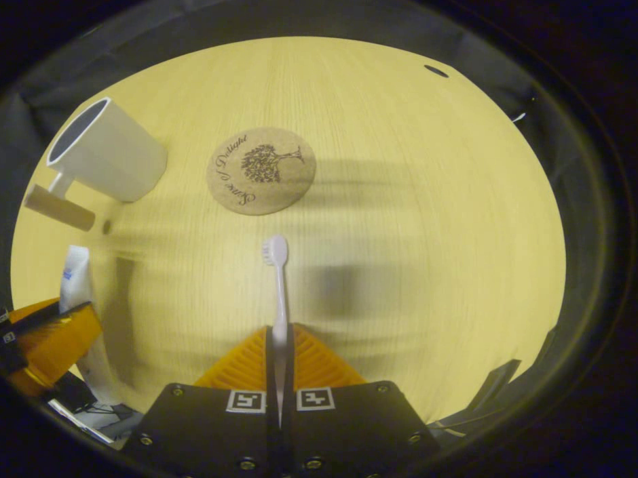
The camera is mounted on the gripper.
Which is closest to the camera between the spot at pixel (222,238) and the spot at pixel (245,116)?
spot at pixel (222,238)
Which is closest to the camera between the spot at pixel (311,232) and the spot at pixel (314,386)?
spot at pixel (314,386)
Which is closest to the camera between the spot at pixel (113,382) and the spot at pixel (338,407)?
spot at pixel (338,407)
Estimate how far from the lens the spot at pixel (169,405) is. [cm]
4.4
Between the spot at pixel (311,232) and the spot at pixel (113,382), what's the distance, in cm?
28.9
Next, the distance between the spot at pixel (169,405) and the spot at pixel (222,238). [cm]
14.4
